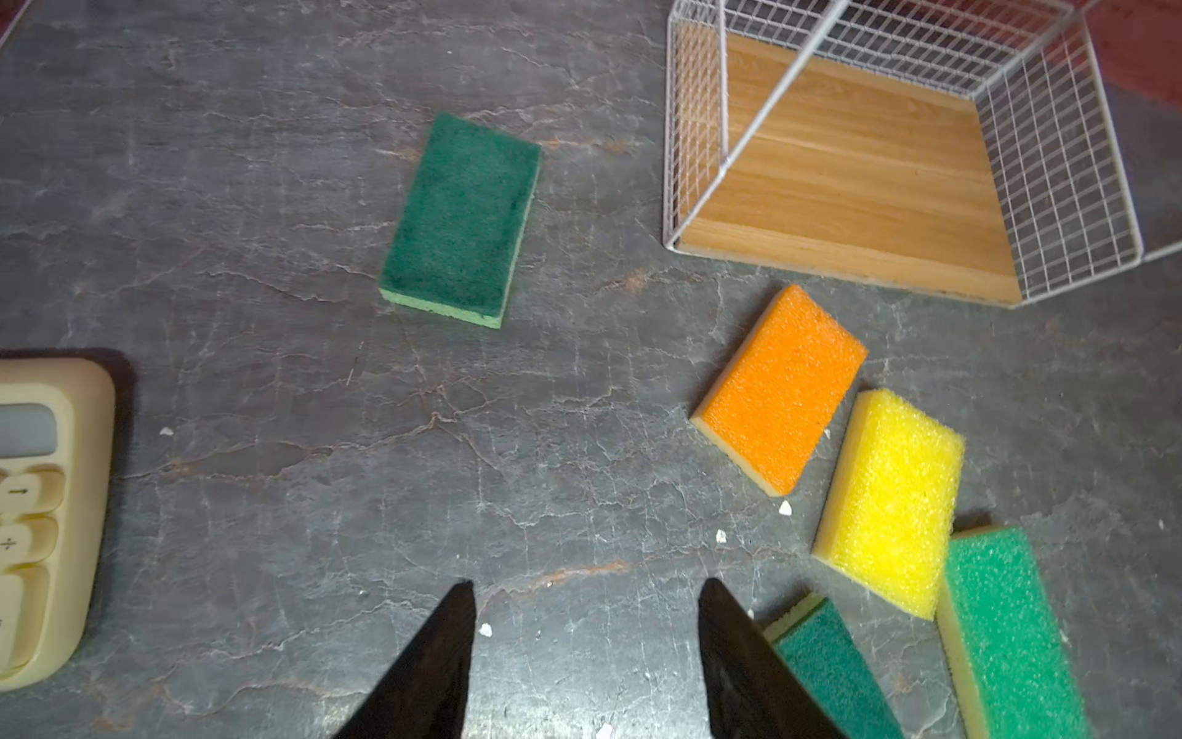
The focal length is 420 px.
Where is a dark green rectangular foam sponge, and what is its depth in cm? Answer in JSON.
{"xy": [810, 640], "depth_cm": 23.1}
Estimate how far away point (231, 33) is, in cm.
27.1
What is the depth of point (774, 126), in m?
0.322
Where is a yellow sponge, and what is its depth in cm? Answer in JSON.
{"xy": [884, 532], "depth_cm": 25.3}
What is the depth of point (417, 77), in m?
0.289
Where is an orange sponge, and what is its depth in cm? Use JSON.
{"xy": [765, 411], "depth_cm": 25.7}
